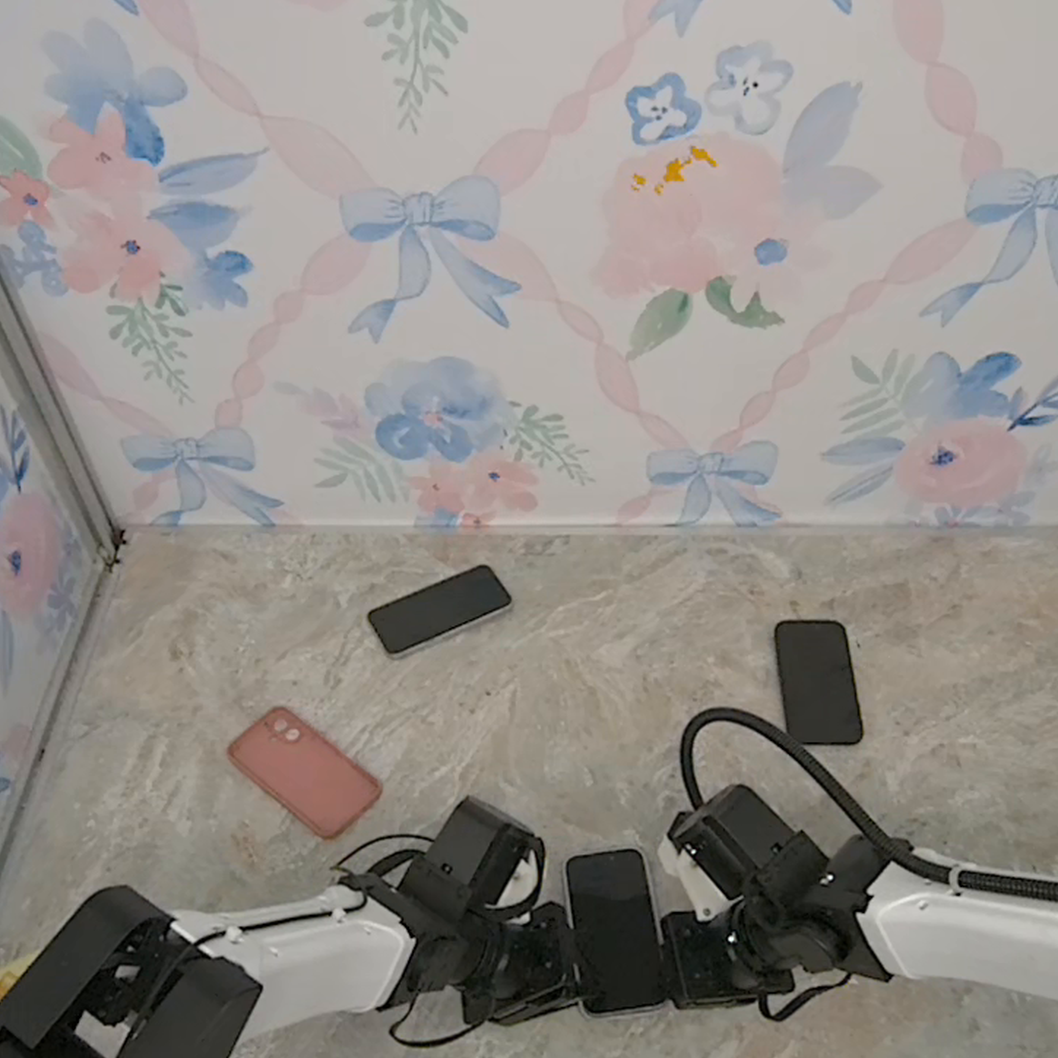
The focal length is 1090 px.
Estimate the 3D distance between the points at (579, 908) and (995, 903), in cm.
43.4
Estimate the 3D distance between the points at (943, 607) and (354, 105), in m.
0.759
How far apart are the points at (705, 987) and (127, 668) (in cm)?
67.7
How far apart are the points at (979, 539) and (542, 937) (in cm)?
72.9
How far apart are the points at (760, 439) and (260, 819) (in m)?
0.648
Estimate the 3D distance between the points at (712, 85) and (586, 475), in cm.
42.8
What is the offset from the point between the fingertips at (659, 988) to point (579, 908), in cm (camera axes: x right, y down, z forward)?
-6.5, -5.2, 5.6
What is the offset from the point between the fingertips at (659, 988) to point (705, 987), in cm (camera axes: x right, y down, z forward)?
2.4, -3.2, -9.8
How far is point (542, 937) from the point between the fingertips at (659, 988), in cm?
13.0
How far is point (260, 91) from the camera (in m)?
0.898
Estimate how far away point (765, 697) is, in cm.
109.4
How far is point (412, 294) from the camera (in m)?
1.044
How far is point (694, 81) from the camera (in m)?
0.895
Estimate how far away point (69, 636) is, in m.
1.203
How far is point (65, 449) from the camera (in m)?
1.146
